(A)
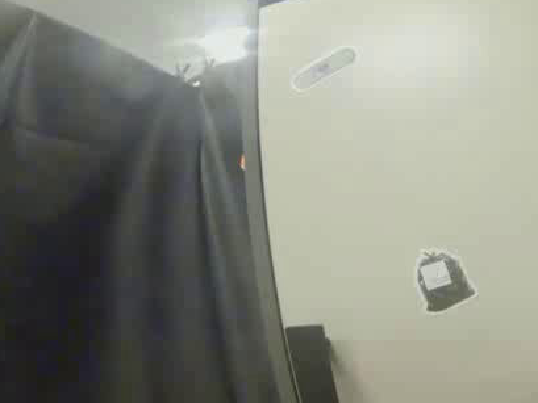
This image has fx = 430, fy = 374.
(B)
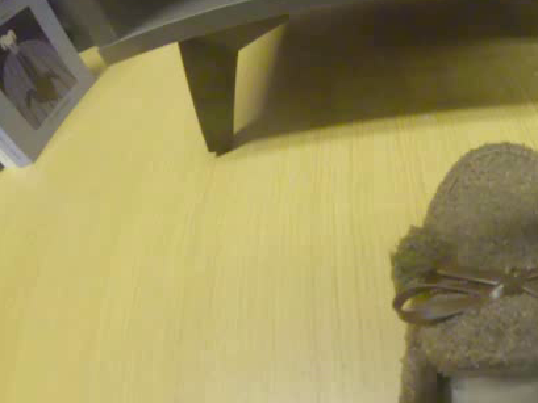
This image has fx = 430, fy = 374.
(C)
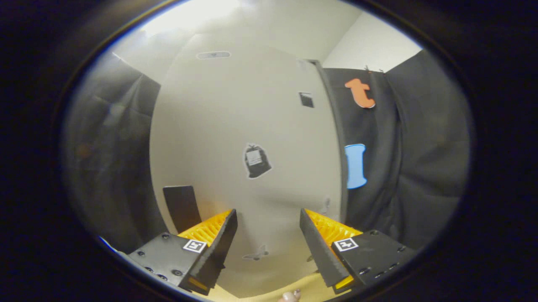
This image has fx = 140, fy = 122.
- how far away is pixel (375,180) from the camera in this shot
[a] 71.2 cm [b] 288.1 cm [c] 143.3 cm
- [a] 71.2 cm
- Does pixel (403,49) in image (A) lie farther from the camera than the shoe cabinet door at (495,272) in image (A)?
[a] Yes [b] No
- [a] Yes
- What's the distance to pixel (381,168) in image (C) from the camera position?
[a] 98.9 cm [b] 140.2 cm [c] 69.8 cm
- [c] 69.8 cm
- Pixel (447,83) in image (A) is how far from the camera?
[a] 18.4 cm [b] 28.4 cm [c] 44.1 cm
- [b] 28.4 cm
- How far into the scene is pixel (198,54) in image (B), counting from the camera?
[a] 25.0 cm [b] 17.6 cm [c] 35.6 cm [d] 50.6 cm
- [a] 25.0 cm
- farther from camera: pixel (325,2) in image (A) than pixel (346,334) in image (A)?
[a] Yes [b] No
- [a] Yes
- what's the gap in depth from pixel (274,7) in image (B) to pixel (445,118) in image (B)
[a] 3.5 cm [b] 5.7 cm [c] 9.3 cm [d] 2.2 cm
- [b] 5.7 cm
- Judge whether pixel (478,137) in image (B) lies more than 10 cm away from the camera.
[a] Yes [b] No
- [a] Yes
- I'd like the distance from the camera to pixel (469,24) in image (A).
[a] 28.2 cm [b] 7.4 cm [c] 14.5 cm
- [a] 28.2 cm
